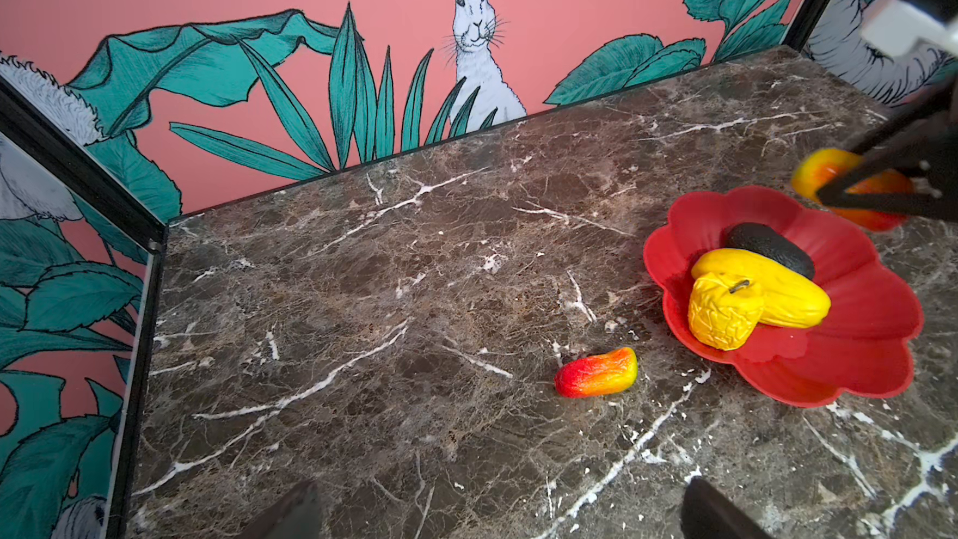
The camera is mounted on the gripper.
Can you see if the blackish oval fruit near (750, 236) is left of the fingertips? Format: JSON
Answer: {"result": false}
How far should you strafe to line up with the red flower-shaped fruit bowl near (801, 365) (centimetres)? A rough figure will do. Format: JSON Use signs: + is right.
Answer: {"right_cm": 30}
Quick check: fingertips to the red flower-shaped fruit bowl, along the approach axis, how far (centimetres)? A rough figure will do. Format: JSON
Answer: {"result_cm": 22}
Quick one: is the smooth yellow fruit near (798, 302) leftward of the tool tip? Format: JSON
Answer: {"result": false}
